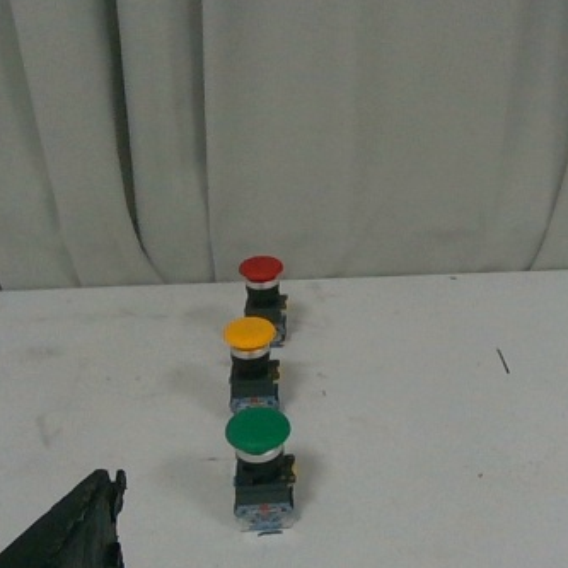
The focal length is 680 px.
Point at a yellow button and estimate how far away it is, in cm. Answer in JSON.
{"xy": [246, 333], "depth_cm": 48.8}
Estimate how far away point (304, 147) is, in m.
0.623
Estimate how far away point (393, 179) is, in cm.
64.7
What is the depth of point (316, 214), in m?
0.669
